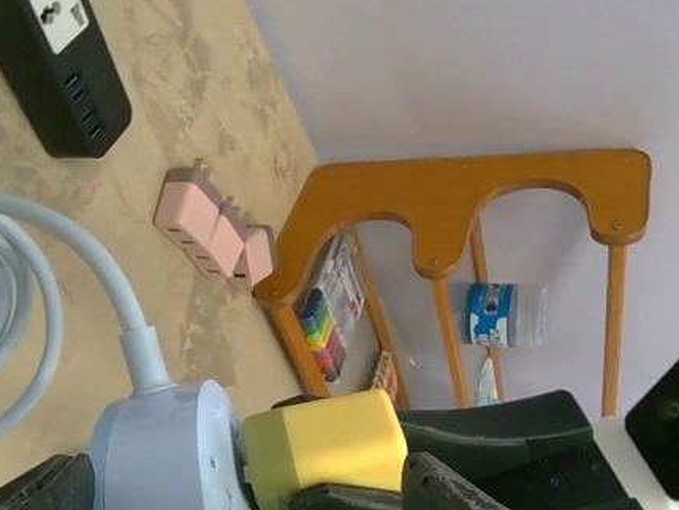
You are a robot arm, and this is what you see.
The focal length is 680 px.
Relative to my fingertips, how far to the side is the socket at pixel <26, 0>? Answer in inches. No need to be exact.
left by 4 in
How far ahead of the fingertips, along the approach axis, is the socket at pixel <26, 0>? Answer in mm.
approx. 257 mm
